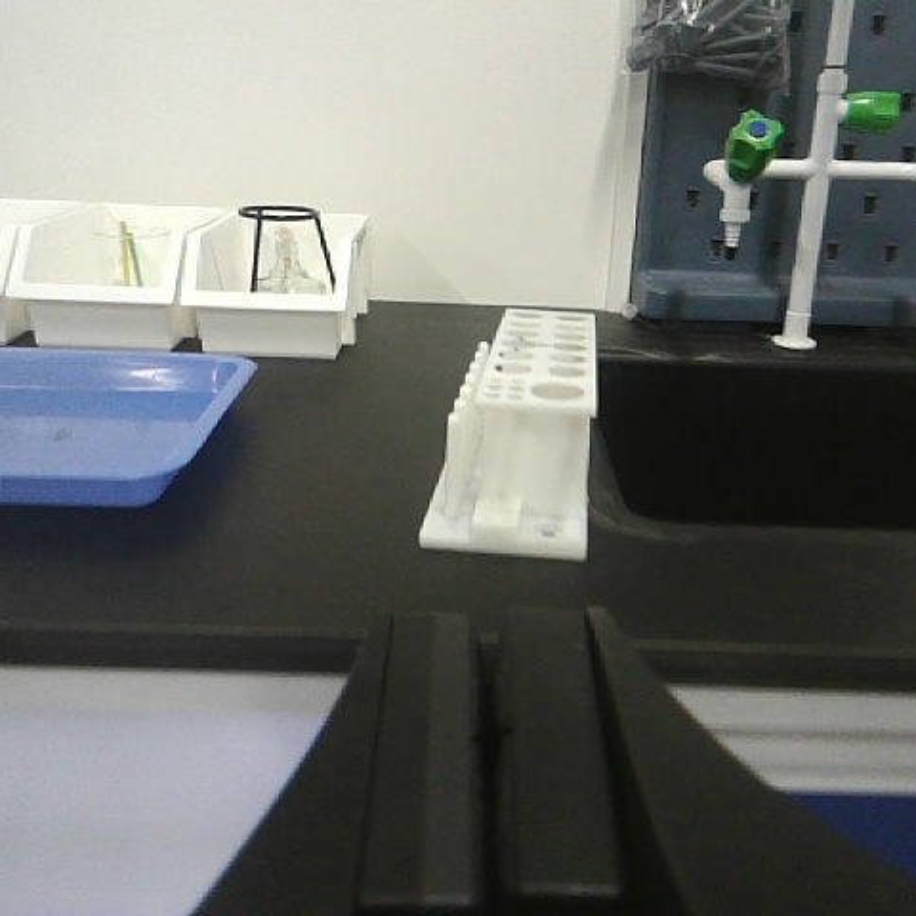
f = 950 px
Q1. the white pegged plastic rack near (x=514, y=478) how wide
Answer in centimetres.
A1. about 8.8 centimetres

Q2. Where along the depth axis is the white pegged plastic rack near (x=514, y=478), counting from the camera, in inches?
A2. about 22.3 inches

